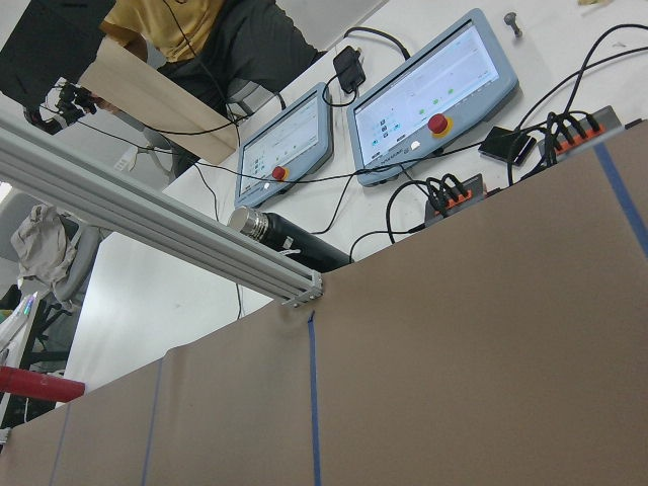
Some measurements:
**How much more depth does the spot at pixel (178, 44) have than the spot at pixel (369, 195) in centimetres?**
Approx. 65 cm.

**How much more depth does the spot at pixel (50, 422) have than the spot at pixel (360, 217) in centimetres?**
Approx. 33 cm.

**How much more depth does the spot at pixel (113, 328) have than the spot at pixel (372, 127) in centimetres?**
Approx. 52 cm.

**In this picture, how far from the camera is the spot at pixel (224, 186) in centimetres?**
Approx. 124 cm.

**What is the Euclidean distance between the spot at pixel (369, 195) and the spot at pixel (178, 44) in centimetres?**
Approx. 100 cm.

